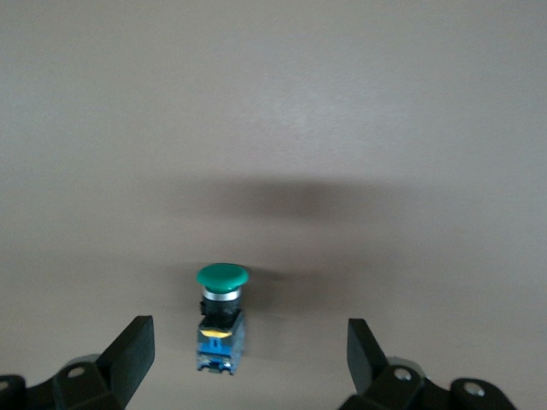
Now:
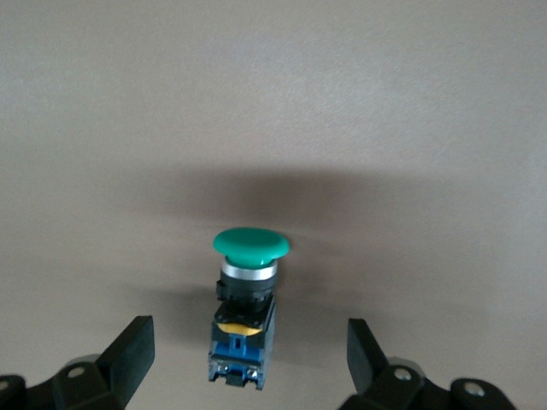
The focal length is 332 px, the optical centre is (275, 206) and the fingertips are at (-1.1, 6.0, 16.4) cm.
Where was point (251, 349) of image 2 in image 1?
[224, 347]
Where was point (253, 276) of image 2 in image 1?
[224, 298]
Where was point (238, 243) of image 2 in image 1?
[213, 277]
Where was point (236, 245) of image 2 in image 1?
[211, 278]
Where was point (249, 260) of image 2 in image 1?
[221, 288]
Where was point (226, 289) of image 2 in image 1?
[206, 307]
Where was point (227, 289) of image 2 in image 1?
[207, 307]
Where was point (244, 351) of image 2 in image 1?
[219, 348]
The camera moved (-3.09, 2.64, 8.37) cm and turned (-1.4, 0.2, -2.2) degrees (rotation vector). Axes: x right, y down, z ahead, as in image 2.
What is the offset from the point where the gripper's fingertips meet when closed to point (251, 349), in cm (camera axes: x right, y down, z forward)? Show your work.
Same point in image 1: (224, 347)
Lens distortion: small
Corrected for the turn = (224, 347) rotated by (1.4, -0.2, 2.2) degrees = (218, 336)
Disparity in x = 218 - 251 = -33 px
Pixels from centre = 218 - 275 = -57 px
Depth = (focal length * move right - pixels from centre * move ahead) / disparity = (332 * (-3.09) - (-57) * 8.37) / (-33) = (-1025.88 - (-477.09)) / (-33) = -548.79 / (-33) = 16.6 cm
Right of the camera = (x - centre x) * depth / focal length = (251 - 275) * 16.6 / 332 = -1.2 cm
Down from the camera = (y - centre y) * depth / focal length = (349 - 206) * 16.6 / 332 = 7.2 cm
From the fingertips = (right, down, depth) - fingertips = (-1.2, 7.2, 16.6) - (-1.1, 6.0, 16.4) = (-0.1, 1.2, 0.2) cm
Between the fingers? maybe
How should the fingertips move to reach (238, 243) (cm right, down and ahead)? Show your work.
Same point in image 1: (213, 277)
Lens distortion: small
Corrected for the turn = (213, 277) rotated by (1.4, -0.2, 2.2) degrees = (210, 266)
Disparity in x = 210 - 238 = -28 px
Pixels from centre = 210 - 275 = -65 px
Depth = (focal length * move right - pixels from centre * move ahead) / disparity = (332 * (-3.09) - (-65) * 8.37) / (-28) = (-1025.88 - (-544.05)) / (-28) = -481.83 / (-28) = 17.2 cm
Right of the camera = (x - centre x) * depth / focal length = (238 - 275) * 17.2 / 332 = -1.9 cm
Down from the camera = (y - centre y) * depth / focal length = (243 - 206) * 17.2 / 332 = 1.9 cm
From the fingertips = (right, down, depth) - fingertips = (-1.9, 1.9, 17.2) - (-1.1, 6.0, 16.4) = (-0.8, -4.1, 0.8) cm
Between the fingers? no
